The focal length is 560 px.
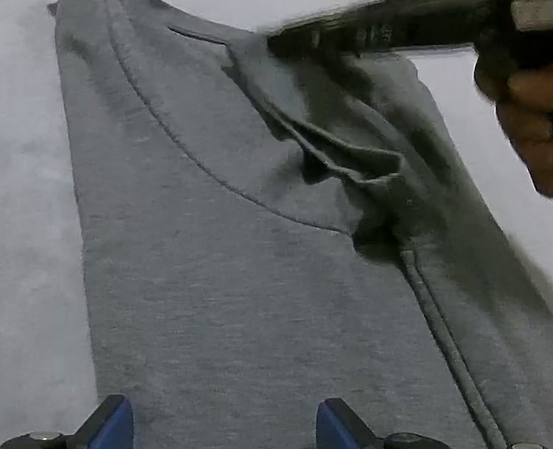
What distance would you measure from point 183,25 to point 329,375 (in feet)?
0.839

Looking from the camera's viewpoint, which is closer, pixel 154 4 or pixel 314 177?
pixel 314 177

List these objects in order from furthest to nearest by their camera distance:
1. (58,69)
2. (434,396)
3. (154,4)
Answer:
(154,4)
(58,69)
(434,396)

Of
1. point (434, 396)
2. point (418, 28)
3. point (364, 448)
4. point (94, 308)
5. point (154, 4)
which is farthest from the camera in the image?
point (154, 4)

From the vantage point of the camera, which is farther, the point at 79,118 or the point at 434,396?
the point at 79,118

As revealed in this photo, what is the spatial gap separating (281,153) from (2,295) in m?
0.155

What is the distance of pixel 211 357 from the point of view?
0.600ft

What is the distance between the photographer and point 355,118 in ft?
1.025

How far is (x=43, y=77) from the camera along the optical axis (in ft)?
0.865

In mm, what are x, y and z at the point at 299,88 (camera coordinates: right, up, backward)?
(14, 78, -314)

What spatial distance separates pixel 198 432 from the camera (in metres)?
0.162

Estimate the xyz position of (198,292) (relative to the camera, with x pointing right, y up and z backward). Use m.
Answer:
(-0.028, -0.024, -0.199)

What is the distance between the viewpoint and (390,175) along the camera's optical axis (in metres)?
0.275

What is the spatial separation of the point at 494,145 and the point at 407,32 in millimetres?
255

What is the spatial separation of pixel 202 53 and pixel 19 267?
191 mm

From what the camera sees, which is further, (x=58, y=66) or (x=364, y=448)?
(x=58, y=66)

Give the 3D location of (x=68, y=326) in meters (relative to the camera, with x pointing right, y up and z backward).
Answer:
(-0.070, -0.034, -0.177)

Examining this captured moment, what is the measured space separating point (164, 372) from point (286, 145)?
0.151 meters

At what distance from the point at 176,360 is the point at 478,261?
0.174 metres

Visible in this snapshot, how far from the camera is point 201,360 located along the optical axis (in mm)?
181

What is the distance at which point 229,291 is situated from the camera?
0.205m

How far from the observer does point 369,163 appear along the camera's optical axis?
284 millimetres

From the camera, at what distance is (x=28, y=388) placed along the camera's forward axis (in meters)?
0.155
